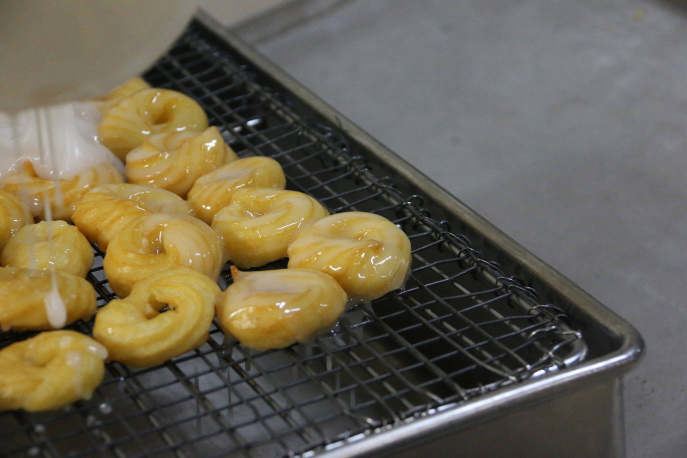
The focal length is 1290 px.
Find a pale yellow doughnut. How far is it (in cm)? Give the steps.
Location: (279, 307)
Edges: (218, 314), (345, 299)
Apparent span = sqrt((345 - 218)**2 + (314 - 299)**2) = 128 px
Actual span ~ 7.0 cm
Depth = focal length * actual span / apparent span = 1290 * 7.0 / 128 = 70.5 cm
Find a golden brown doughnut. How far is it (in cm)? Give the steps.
Location: (156, 327)
Edges: (104, 344), (218, 288)
Apparent span = sqrt((218 - 104)**2 + (344 - 288)**2) = 127 px
Actual span ~ 6.9 cm
Depth = focal length * actual span / apparent span = 1290 * 6.9 / 127 = 70.1 cm
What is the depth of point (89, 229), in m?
0.772
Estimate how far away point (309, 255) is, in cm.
74.2
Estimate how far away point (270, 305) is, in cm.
69.7
